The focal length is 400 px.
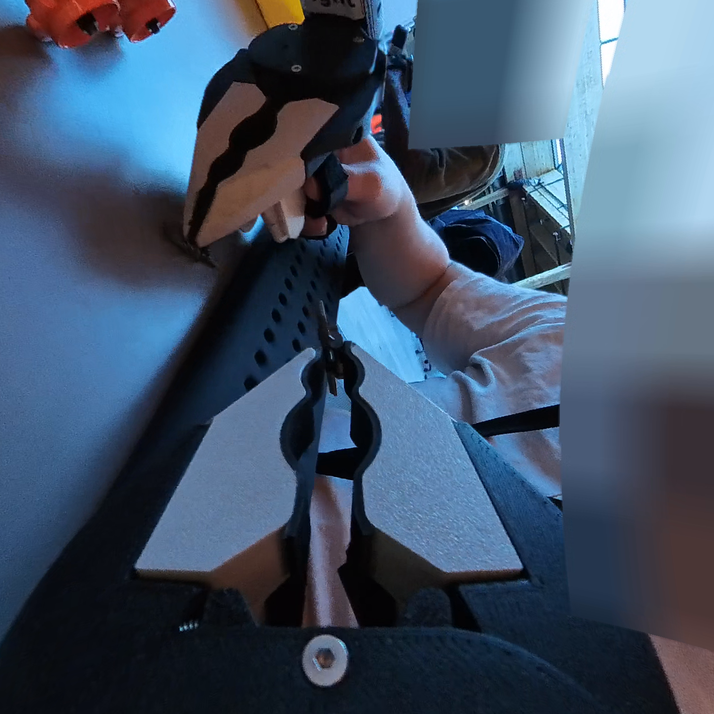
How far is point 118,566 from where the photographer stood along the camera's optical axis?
0.061 m

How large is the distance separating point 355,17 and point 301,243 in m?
0.141

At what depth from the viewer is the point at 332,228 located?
0.320m

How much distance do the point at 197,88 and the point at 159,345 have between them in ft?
0.729

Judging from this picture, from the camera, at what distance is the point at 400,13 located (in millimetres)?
3395

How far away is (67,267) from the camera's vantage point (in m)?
0.140

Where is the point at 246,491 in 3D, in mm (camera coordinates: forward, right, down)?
(75, -22, 27)

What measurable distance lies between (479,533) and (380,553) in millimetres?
18

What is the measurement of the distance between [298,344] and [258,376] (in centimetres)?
6.3

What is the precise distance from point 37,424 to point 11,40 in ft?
0.487

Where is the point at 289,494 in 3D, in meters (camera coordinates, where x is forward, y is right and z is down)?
(0.075, -0.014, 0.027)

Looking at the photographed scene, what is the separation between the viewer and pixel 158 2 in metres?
0.201

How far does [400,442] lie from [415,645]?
0.143ft

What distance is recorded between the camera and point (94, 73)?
0.626 ft

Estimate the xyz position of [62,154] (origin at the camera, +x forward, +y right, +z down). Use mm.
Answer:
(156, -116, -79)

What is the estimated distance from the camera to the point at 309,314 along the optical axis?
0.287 meters

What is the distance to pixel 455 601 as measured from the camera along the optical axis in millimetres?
59

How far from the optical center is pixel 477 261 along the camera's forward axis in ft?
4.137
